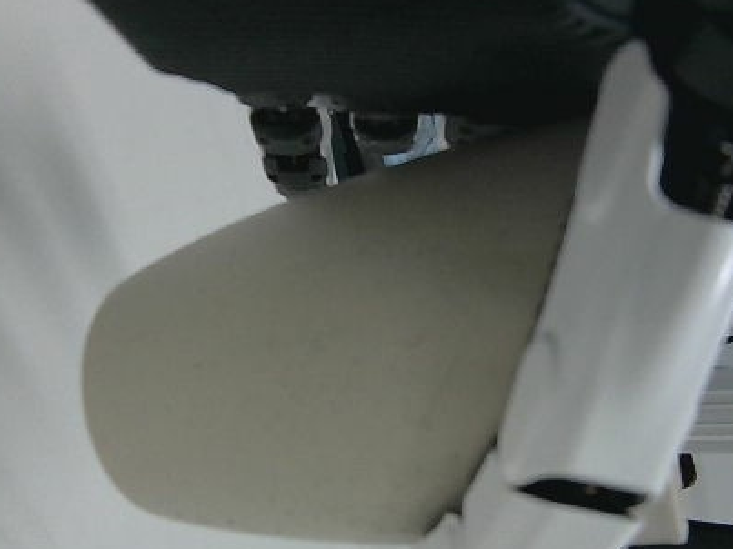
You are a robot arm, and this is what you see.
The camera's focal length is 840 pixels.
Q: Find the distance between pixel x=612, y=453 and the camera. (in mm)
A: 85 millimetres
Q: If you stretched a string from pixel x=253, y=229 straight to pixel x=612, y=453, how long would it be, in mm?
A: 75 millimetres
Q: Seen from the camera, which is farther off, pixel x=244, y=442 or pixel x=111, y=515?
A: Pixel x=111, y=515
